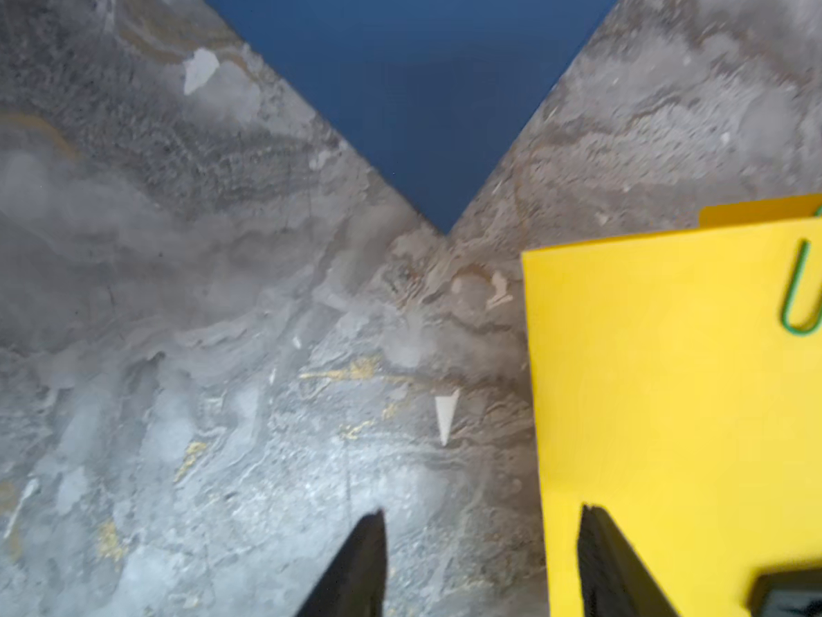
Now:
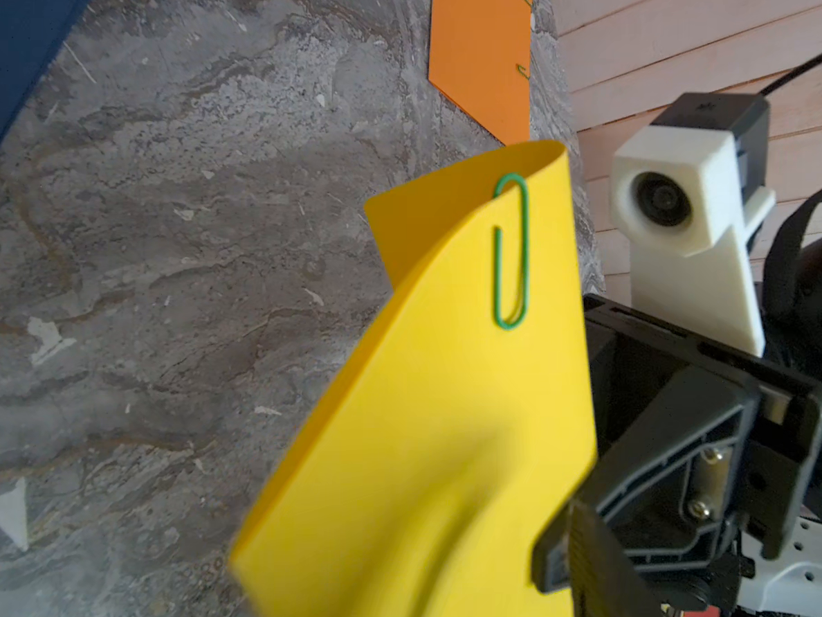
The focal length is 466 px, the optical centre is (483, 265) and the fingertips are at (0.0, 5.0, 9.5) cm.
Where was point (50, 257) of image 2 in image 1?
[518, 228]
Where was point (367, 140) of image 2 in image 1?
[750, 186]
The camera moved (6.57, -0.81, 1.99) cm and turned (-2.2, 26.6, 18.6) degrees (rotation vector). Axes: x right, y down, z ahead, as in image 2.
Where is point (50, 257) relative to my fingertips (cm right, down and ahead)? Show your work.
Same point in image 1: (518, 228)
Lens distortion: small
Without the rotation = (518, 228) rotated by (2.2, -26.6, -18.6) degrees = (277, 234)
Parallax in x = 277 - 50 = 227 px
Pixels from centre = 277 - 483 = -206 px
Depth = (focal length · move right - pixels from centre · move ahead) / parallax = (466 · 6.57 - (-206) · 1.99) / 227 = (3061.62 - (-409.94)) / 227 = 3471.56 / 227 = 15.3 cm
Right of the camera = (x - centre x) · depth / focal length = (50 - 483) · 15.3 / 466 = -14.2 cm
Down from the camera = (y - centre y) · depth / focal length = (257 - 265) · 15.3 / 466 = -0.3 cm
From the fingertips = (right, down, depth) - fingertips = (-14.2, -0.3, 15.3) - (0.0, 5.0, 9.5) = (-14.2, -5.3, 5.8) cm
Between the fingers? no
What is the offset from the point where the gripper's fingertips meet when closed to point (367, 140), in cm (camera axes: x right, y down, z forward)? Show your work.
Same point in image 1: (750, 186)
Lens distortion: small
Without the rotation = (750, 186) rotated by (2.2, -26.6, -18.6) degrees = (478, 139)
Parallax in x = 478 - 367 = 111 px
Pixels from centre = 478 - 483 = -5 px
Depth = (focal length · move right - pixels from centre · move ahead) / parallax = (466 · 6.57 - (-5) · 1.99) / 111 = (3061.62 - (-9.95)) / 111 = 3071.57 / 111 = 27.7 cm
Right of the camera ≈ -6.9 cm
Down from the camera ≈ -6.9 cm
From the fingertips = (right, down, depth) - fingertips = (-6.9, -6.9, 27.7) - (0.0, 5.0, 9.5) = (-6.9, -11.9, 18.2) cm
Between the fingers? no
